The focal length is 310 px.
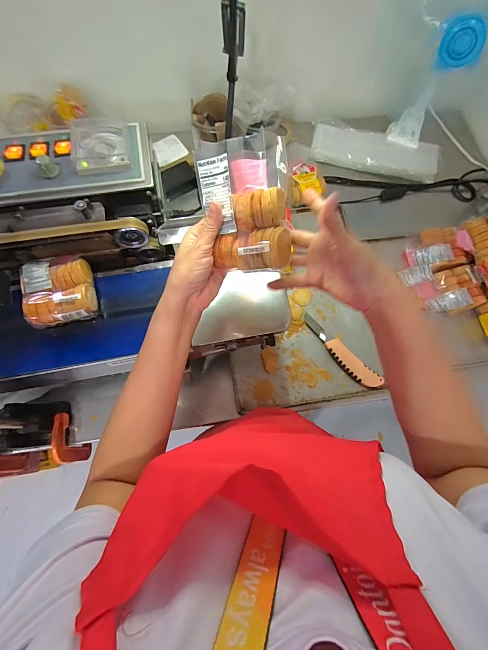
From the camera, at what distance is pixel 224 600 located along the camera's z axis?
6.73 inches

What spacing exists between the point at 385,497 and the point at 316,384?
1.231ft

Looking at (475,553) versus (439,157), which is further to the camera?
(439,157)

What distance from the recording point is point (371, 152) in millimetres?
751

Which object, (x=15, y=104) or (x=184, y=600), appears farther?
(x=15, y=104)

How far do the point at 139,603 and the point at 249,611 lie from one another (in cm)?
6.0

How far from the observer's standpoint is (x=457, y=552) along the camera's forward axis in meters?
0.190

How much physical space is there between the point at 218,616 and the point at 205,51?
987mm

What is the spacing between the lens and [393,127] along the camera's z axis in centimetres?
79.8

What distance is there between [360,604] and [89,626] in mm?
142

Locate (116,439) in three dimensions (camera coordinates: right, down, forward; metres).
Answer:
(-0.143, 0.128, 0.344)

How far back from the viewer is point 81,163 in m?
0.429

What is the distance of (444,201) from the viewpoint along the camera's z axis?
0.791 m

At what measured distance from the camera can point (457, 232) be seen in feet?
2.152

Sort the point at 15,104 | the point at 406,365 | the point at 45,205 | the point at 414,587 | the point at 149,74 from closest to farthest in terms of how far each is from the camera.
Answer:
the point at 414,587, the point at 406,365, the point at 45,205, the point at 15,104, the point at 149,74

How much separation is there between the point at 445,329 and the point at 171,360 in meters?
0.603

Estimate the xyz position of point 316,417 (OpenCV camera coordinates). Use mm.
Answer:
(324, 413, 1367)

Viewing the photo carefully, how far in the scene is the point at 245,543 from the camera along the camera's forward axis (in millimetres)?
204

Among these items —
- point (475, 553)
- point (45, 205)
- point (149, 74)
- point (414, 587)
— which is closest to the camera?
point (414, 587)

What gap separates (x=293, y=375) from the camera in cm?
60.9

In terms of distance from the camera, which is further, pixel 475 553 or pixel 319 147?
pixel 319 147

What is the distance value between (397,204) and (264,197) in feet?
2.339

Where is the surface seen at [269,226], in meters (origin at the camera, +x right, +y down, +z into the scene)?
(0.027, -0.103, 0.321)
